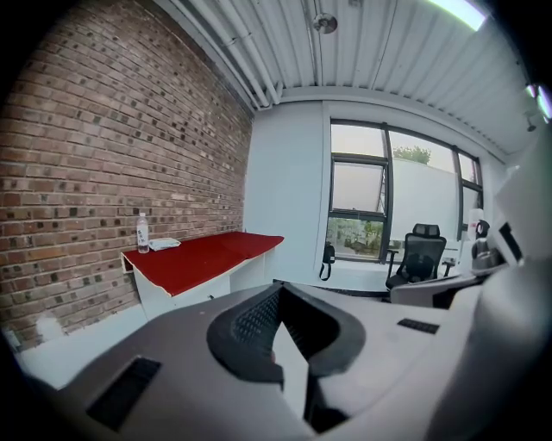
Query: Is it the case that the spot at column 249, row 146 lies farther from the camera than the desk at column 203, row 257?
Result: yep
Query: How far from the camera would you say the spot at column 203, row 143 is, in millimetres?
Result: 990 millimetres
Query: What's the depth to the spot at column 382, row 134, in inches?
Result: 60.2 inches
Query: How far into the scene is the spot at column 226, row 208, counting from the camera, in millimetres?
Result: 1446 millimetres
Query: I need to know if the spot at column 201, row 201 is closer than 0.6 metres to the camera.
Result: nope
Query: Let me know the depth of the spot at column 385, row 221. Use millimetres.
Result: 1557 millimetres
